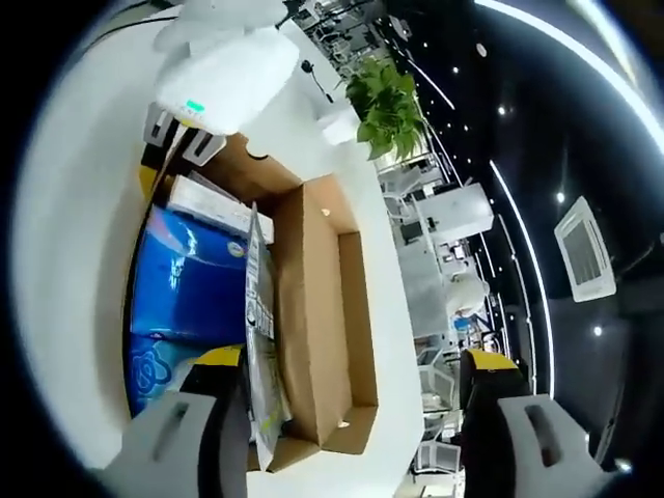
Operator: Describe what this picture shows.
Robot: A fisheye view shows a gripper over a white table with a cardboard box holding blue and white packages, with a leafy green plant and a large room with a dark ceiling and strip lights beyond.
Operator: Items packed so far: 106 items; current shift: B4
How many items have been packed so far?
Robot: 106 items have been packed so far.
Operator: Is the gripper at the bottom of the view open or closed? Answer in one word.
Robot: Open
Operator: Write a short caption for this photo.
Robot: A gripper reaches into an open cardboard box of packaged items on a white table.
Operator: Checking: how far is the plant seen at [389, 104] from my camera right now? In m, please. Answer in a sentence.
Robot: The plant seen at [389, 104] sits about 0.507 meters away.
